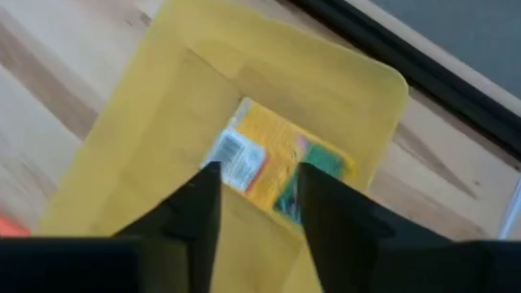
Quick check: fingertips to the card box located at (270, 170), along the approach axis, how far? The along-axis distance from the fingertips to the card box located at (270, 170) works out to 130 millimeters.
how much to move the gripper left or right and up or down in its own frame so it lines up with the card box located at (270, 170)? The alignment correction needed for the card box located at (270, 170) in the gripper frame is 22 millimeters to the right and 72 millimeters down.
